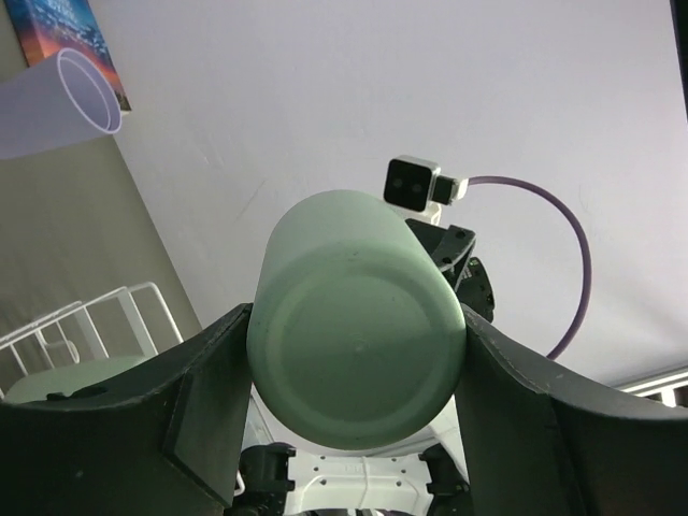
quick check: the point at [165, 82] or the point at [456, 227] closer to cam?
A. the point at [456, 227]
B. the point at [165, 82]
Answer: A
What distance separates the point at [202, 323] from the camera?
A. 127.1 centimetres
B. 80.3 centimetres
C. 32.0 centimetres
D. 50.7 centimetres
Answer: B
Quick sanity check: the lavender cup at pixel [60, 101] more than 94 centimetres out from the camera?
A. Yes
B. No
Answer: B
